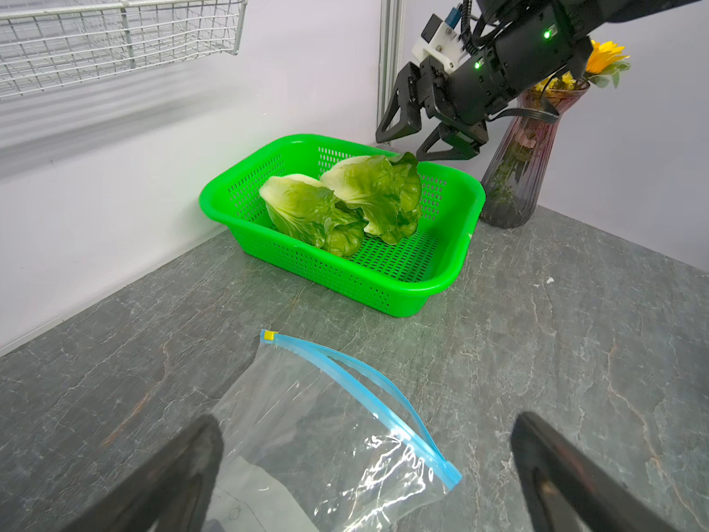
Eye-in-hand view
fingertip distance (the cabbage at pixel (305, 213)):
34 cm.
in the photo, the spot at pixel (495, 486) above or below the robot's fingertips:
Below.
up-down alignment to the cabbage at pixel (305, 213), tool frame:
Down 4 cm.
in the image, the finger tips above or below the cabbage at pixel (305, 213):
Below.
